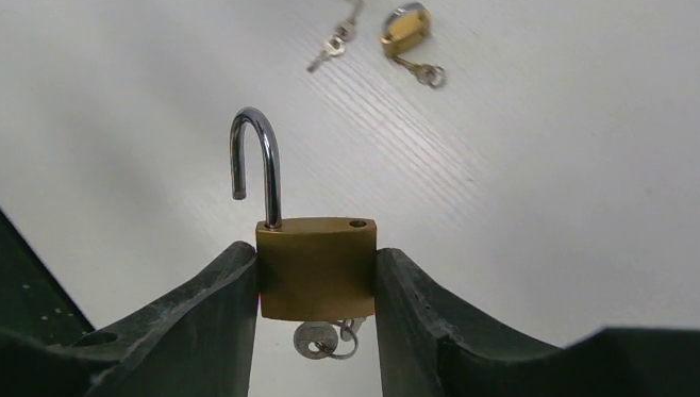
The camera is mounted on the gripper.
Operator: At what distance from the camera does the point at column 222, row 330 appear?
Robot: About 7.4cm.
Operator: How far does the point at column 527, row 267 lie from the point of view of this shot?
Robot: It's 32.7cm away.
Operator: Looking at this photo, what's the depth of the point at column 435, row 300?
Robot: 9.2cm, roughly.
